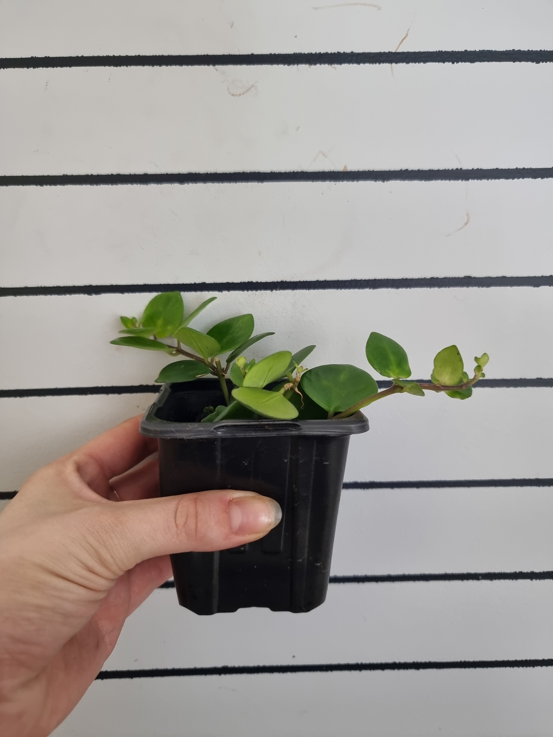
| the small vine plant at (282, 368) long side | 12 cm. |
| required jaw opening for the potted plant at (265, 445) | 11 cm. |
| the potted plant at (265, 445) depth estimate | 16 cm. |
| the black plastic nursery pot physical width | 8 cm. |
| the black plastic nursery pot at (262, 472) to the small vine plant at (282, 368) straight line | 4 cm. |
